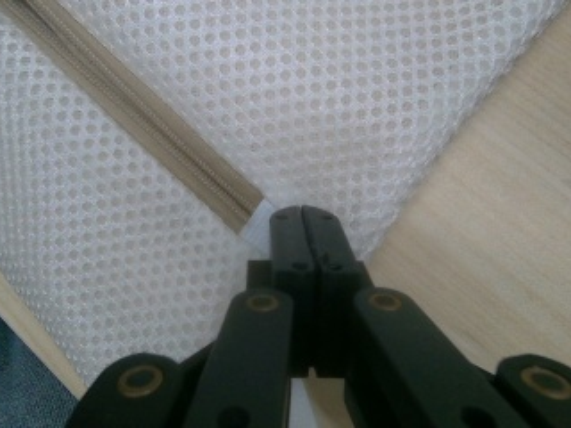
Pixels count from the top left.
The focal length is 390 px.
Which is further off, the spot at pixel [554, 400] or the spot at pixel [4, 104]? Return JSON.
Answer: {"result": "spot at pixel [4, 104]"}
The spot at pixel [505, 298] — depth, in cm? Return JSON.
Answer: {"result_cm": 10.6}
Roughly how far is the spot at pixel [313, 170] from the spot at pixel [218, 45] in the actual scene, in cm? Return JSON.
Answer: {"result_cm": 4.7}
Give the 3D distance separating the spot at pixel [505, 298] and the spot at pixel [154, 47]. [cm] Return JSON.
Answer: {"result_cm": 12.3}
